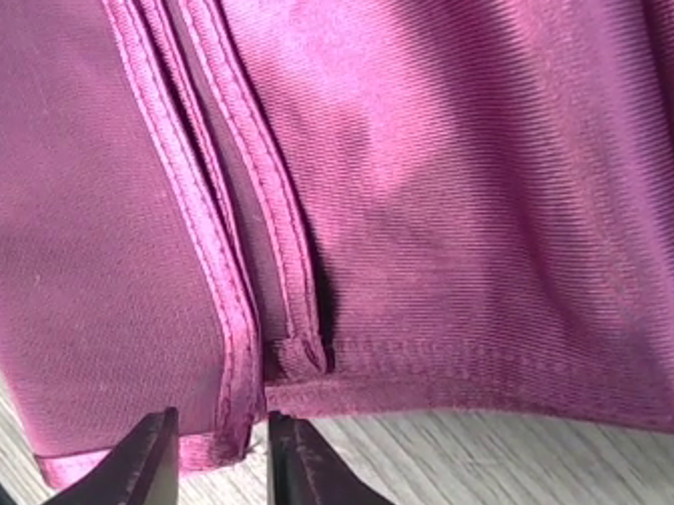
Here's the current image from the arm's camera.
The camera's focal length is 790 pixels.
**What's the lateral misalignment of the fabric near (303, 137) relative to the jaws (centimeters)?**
It's 1.4 cm right.

